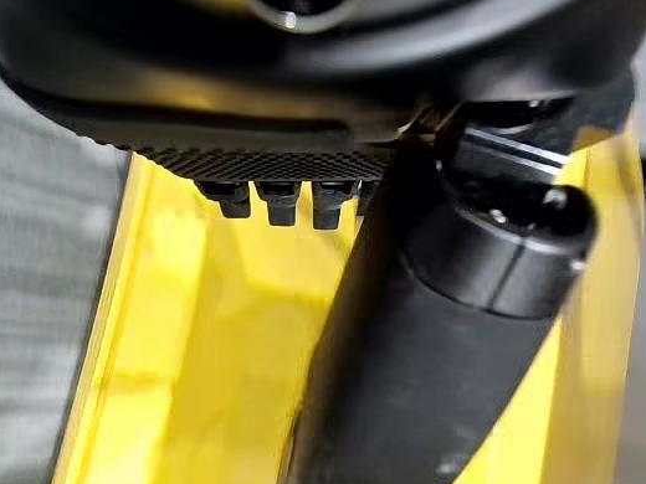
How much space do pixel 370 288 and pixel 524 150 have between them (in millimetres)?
33

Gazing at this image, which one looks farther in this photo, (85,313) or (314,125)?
(85,313)

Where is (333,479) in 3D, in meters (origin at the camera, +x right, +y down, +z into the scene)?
(0.002, 0.054, 0.084)

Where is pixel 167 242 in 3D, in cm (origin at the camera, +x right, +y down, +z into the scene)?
(-19.3, 0.2, 45.8)

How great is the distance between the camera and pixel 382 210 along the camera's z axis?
67 millimetres

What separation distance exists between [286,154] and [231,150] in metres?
0.011

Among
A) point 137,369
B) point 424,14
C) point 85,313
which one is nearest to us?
point 424,14

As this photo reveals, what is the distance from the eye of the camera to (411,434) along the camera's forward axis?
0.076m

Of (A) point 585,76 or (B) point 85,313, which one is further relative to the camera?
(B) point 85,313

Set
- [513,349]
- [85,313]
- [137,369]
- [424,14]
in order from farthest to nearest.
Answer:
[85,313], [137,369], [513,349], [424,14]

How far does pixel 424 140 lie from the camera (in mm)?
64

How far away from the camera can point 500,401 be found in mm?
71

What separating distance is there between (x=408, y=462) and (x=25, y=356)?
0.652m

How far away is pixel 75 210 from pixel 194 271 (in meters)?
0.242

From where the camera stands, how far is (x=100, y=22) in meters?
0.044

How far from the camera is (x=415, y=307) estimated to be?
6.4 centimetres

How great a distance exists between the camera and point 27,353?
0.534 m

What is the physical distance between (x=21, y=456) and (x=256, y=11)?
0.744 meters

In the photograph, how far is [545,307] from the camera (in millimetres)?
62

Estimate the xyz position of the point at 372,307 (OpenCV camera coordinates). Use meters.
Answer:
(0.009, 0.012, 0.067)

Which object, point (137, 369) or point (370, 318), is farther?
point (137, 369)

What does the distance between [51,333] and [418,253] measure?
2.187ft

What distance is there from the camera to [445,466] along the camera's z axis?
0.080 meters
